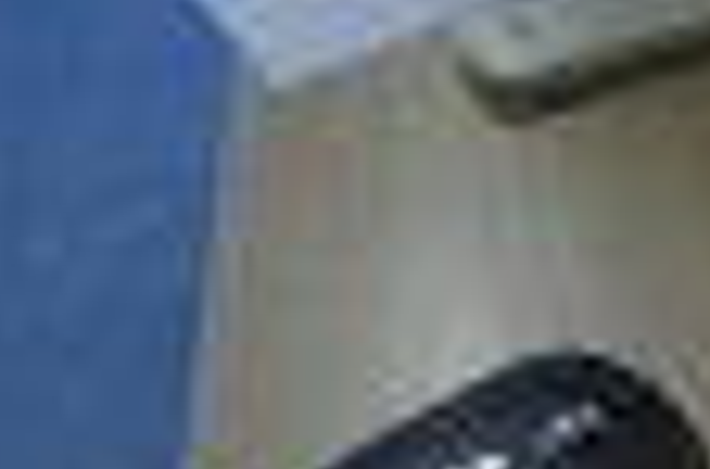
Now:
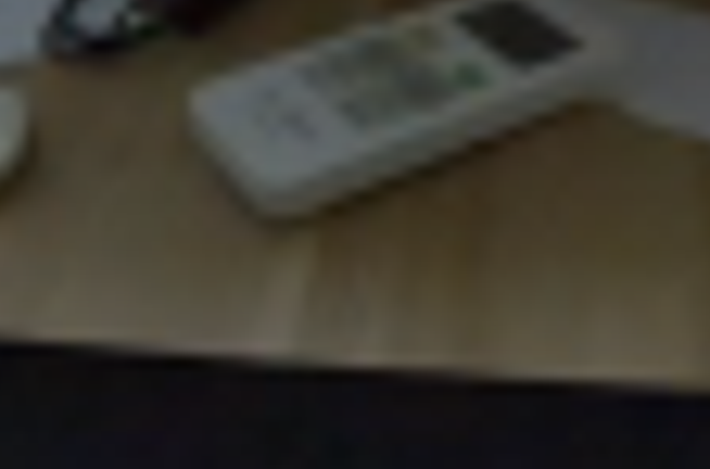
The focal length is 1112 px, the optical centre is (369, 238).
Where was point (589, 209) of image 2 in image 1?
out of view
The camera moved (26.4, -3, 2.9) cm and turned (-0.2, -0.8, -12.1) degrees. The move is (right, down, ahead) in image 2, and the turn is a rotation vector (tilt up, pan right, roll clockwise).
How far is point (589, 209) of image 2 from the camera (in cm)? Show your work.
In image 1: out of view, so can't triangulate
Estimated depth: about 30.8 cm
